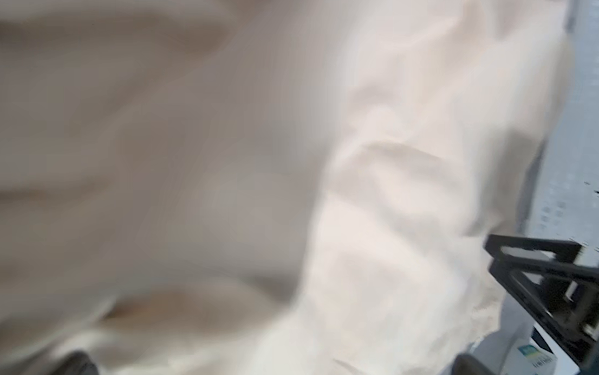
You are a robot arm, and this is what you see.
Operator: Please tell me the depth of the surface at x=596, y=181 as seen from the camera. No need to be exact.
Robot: Close to 0.39 meters.
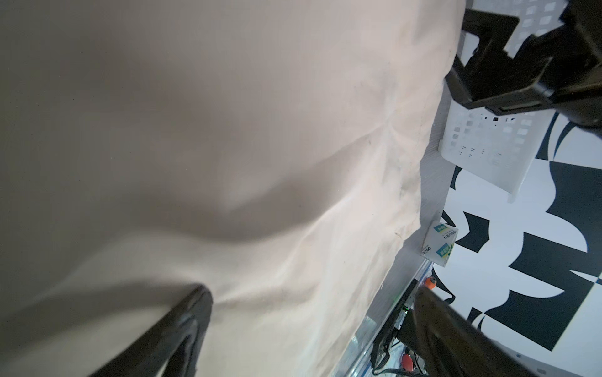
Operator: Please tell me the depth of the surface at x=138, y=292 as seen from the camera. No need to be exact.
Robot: Close to 0.08 meters.
